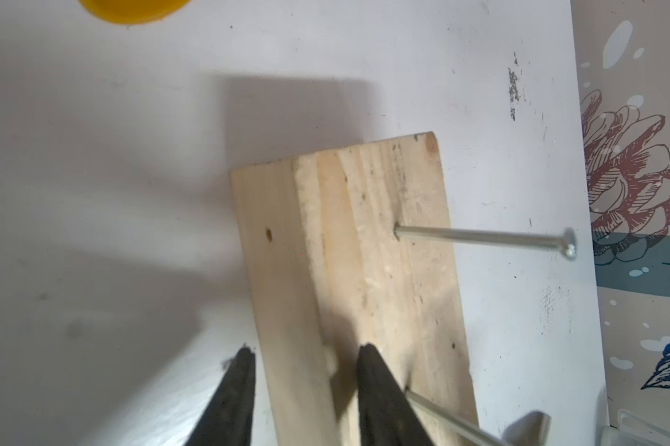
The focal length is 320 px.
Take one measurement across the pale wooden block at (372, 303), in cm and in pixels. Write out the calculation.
Actual size ~ 8.5 cm
Endpoints: (255, 322), (459, 290)
Apparent size = sqrt((459 - 255)**2 + (322 - 290)**2) = 206 px
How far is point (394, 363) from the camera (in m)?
0.107
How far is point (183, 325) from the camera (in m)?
0.104
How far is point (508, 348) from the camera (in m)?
0.265
